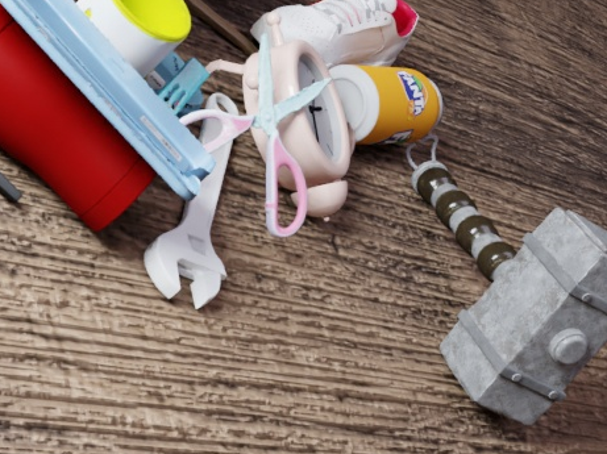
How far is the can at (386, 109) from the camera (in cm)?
123.0
